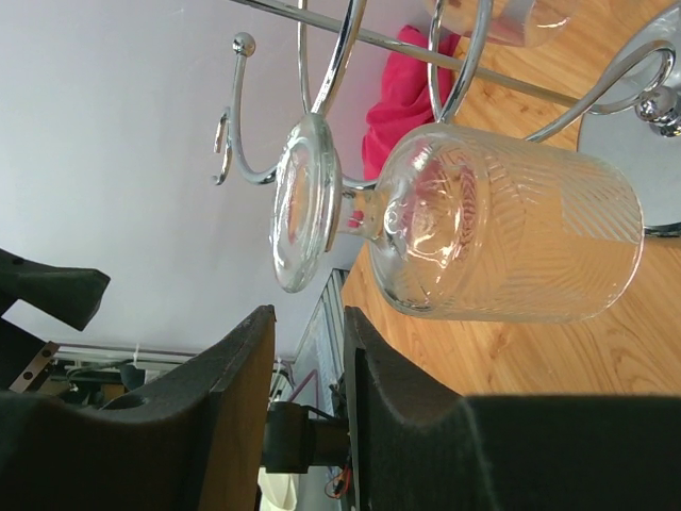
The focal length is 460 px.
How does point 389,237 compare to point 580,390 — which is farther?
point 580,390

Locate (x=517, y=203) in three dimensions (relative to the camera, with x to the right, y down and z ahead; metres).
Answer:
(0.052, -0.015, 0.137)

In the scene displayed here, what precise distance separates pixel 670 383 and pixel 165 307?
2.589 feet

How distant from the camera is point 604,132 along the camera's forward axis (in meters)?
0.31

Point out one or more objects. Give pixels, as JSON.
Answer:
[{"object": "clear wine glass", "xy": [507, 234]}]

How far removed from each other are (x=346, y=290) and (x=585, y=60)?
504mm

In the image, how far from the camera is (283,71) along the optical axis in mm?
589

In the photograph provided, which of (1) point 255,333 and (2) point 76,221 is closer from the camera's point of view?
(1) point 255,333

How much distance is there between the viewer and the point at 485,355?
415 mm

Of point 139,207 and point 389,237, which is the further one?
point 139,207

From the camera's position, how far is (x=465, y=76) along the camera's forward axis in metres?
0.17

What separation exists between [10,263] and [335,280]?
57.1 centimetres

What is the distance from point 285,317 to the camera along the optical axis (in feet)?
3.03

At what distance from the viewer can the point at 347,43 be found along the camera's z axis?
0.447 ft

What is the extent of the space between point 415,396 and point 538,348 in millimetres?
319

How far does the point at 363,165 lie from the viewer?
704mm

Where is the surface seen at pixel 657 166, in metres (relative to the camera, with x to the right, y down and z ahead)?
(0.183, -0.052, 0.268)

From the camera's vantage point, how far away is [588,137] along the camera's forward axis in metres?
0.32
